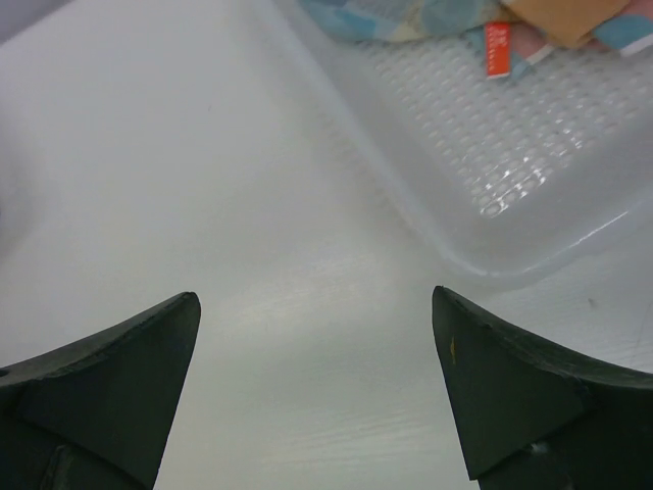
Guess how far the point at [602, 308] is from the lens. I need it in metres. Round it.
Roughly 0.28 m.

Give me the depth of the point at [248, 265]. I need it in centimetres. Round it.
36 cm or so.

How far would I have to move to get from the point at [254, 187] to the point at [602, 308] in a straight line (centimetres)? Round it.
Around 29 cm.

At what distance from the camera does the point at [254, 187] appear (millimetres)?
It's 368 mm away.

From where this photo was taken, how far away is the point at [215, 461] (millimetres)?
The point at [215, 461] sits about 361 mm away.

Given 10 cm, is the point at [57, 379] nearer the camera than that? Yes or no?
yes

